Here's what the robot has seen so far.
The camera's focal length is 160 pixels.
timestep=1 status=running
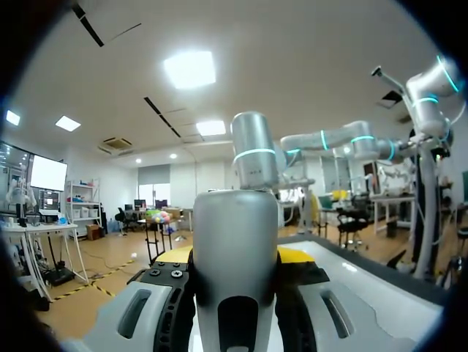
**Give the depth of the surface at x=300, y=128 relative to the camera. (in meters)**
around 3.54 meters

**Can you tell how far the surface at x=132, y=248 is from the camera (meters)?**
around 2.53 meters

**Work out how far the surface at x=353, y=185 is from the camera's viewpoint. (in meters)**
around 4.18 meters

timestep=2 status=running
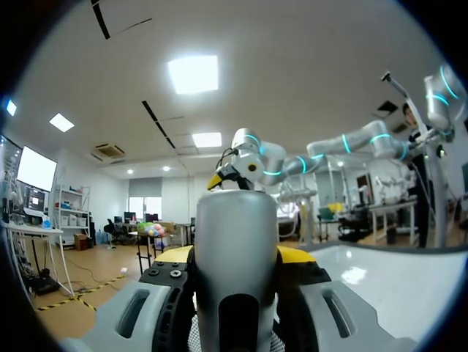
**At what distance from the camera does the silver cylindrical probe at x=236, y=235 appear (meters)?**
around 0.08 meters

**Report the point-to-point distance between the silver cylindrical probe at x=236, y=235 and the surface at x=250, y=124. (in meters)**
around 3.06 meters

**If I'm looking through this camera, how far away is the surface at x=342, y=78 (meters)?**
around 1.52 meters

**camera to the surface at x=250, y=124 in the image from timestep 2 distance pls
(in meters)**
around 2.91 meters

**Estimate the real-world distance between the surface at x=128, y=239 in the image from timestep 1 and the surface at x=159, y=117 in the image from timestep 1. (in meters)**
around 3.20 meters

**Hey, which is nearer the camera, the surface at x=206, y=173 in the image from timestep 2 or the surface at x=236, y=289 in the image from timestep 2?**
the surface at x=236, y=289 in the image from timestep 2

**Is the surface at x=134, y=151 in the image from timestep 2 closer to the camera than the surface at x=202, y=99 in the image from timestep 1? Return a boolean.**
false

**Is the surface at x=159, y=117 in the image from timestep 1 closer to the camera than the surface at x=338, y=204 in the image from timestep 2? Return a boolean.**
true

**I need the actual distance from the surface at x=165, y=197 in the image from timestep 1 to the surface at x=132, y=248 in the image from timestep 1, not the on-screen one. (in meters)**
around 2.59 meters

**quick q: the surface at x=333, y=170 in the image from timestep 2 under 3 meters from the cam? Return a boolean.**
false

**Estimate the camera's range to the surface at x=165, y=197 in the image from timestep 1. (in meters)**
around 4.95 meters

